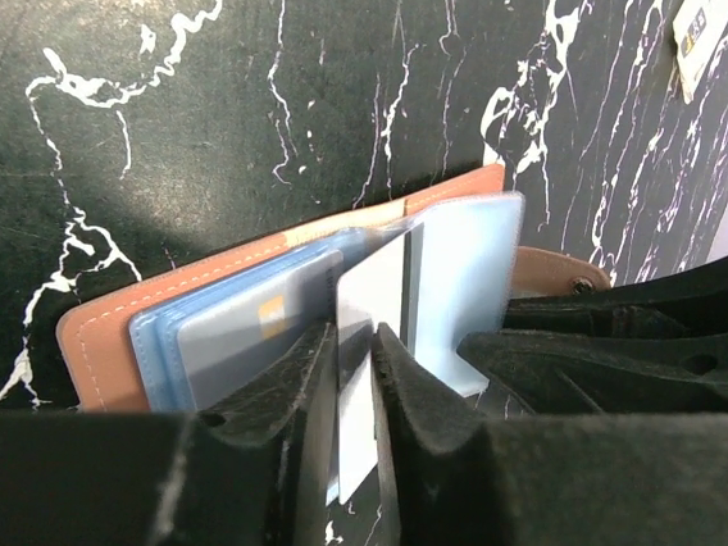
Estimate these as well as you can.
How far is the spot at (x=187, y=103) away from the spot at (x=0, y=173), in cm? Estimated: 3.8 cm.
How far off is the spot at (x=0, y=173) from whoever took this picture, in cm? 8.7 cm from the camera.
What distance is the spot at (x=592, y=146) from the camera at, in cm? The depth is 26.1 cm.
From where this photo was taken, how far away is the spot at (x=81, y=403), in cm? Somewhere near 10.7 cm.
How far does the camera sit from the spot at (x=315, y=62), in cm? I'd estimate 12.6 cm.
